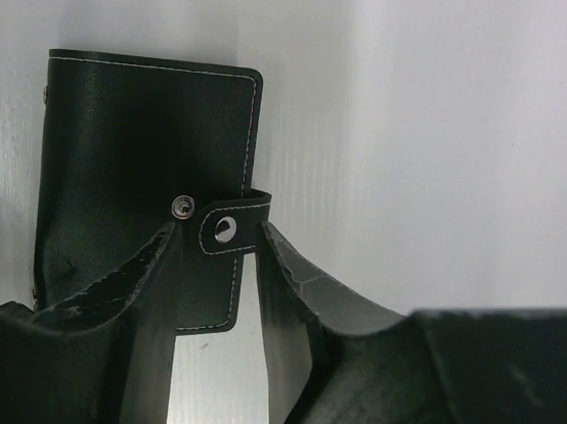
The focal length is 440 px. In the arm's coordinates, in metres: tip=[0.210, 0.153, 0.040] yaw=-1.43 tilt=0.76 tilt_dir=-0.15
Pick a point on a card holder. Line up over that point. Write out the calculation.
Card holder: at (149, 122)
Spot straight below the gripper: (207, 220)
Gap right in the picture ~ -0.020 m
Gap up in the picture ~ 0.035 m
Picture right, in the arm's axes = (cos(yaw), sin(yaw)) = (cos(-1.43), sin(-1.43)) = (0.140, -0.990)
Picture up, in the arm's axes = (-sin(yaw), cos(yaw)) = (0.990, 0.140)
Move = gap right * picture right + gap up * picture up = -0.020 * (0.140, -0.990) + 0.035 * (0.990, 0.140) = (0.032, 0.025) m
Target = tip + move = (0.210, 0.153) + (0.032, 0.025) = (0.242, 0.178) m
Length of the move = sqrt(0.032**2 + 0.025**2) = 0.041 m
Lined up already (within 0.02 m)? 0.041 >= 0.02, so no
